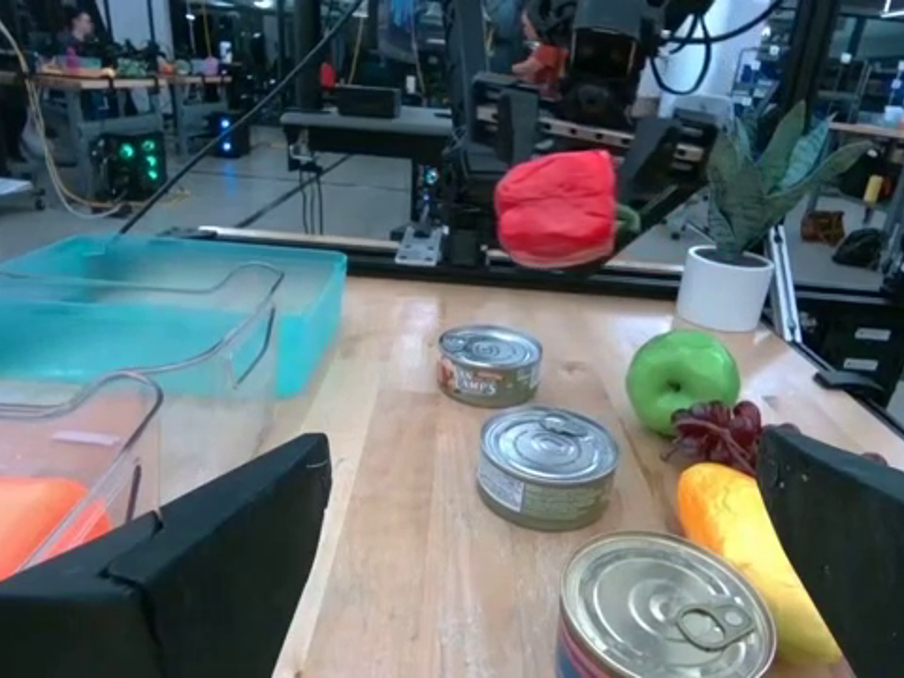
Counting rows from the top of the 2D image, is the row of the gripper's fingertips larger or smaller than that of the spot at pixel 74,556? smaller
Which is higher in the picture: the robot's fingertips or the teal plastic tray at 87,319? the teal plastic tray at 87,319
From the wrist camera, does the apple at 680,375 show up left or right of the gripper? right
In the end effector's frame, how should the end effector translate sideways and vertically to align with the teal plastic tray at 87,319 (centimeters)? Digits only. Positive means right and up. [-29, -7]
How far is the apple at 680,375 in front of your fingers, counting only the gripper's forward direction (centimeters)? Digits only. 31
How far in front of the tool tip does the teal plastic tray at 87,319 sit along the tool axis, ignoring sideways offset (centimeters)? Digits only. 31
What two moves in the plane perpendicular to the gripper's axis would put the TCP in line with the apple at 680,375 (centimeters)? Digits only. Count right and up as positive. [13, -11]
